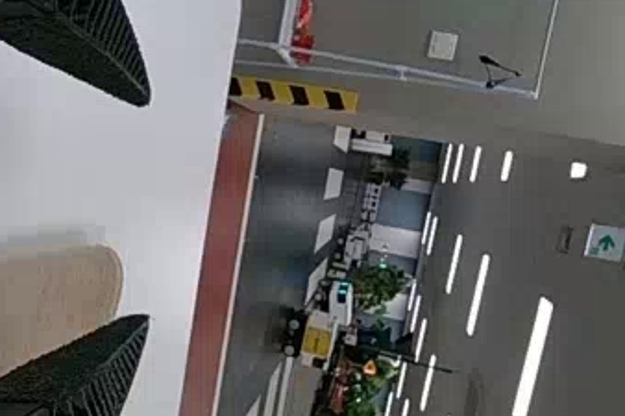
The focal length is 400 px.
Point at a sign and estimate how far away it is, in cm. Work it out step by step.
Pixel: (605, 244)
Opposite edges: (603, 260), (610, 225)
Size in pixels = sqrt((610 - 603)^2 + (260 - 225)^2) = 36 px
Actual size: about 23.5 cm
Distance = focal length * actual size / size in pixels = 400 * 23.5 / 36 = 261.1 cm
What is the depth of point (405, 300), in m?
12.171
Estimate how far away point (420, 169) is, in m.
13.118
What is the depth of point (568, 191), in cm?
377.6
